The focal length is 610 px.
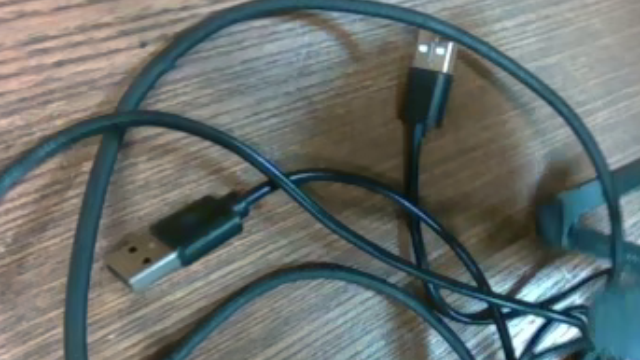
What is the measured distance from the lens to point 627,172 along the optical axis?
0.203 metres

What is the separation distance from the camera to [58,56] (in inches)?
5.82

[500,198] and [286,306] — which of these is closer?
[286,306]

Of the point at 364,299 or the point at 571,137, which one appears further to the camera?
the point at 571,137

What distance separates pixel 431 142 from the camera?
197mm

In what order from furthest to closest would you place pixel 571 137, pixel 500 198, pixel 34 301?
pixel 571 137
pixel 500 198
pixel 34 301

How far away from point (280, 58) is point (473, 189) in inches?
3.08

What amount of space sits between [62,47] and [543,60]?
0.528ft

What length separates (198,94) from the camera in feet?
0.531

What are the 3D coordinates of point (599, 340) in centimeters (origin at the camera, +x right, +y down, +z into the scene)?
(6.1, 3.5, 12.2)

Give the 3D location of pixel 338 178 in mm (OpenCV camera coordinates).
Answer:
(6, 0, 175)

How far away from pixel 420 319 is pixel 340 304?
3.1 centimetres

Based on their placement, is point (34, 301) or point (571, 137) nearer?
point (34, 301)

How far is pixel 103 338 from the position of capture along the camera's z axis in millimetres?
147

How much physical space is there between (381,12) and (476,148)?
0.185 ft

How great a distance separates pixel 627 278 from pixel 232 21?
0.379ft

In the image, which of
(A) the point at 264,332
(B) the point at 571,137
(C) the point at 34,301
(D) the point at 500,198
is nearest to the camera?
(C) the point at 34,301

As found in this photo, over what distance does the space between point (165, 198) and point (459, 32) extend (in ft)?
0.345

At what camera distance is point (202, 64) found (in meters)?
0.163

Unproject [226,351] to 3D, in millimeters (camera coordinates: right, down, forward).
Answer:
(-24, 45, 160)

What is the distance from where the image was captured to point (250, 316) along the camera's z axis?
0.164 metres

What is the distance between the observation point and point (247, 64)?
16.9cm

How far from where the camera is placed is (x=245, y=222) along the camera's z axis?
165mm
